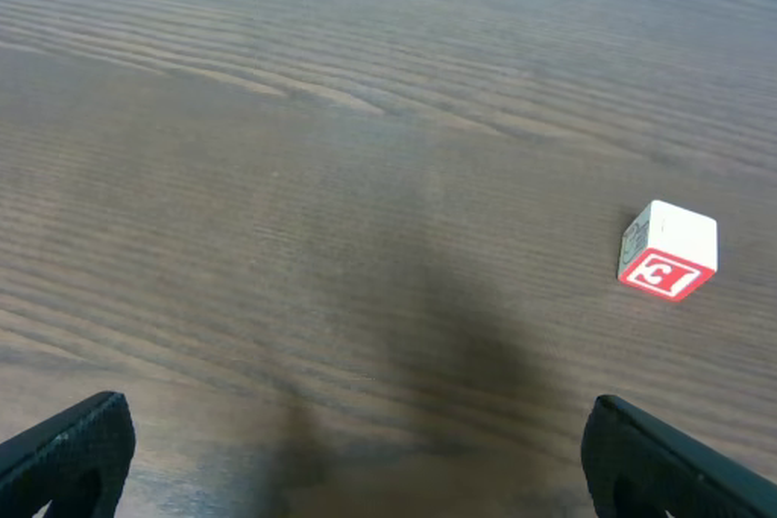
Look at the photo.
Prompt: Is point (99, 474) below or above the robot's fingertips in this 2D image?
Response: below

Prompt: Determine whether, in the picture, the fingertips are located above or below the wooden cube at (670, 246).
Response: below

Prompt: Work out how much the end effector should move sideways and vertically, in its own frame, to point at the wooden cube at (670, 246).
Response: right: 14.0 cm / down: 2.4 cm

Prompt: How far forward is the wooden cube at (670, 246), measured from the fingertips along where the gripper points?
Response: about 12.3 cm

